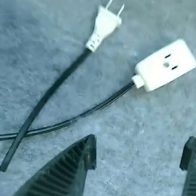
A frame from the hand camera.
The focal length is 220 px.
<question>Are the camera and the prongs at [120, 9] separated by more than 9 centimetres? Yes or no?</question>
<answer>yes</answer>
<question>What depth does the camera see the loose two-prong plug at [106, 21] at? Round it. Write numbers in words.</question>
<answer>twenty centimetres</answer>
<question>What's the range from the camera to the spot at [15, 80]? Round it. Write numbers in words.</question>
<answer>twenty centimetres</answer>
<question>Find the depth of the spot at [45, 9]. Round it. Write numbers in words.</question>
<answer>twenty-one centimetres</answer>
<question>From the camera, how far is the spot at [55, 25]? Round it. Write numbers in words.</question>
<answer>twenty-one centimetres</answer>
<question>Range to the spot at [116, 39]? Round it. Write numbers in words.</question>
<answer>twenty-one centimetres</answer>
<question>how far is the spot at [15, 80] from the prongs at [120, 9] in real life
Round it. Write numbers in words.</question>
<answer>twelve centimetres</answer>
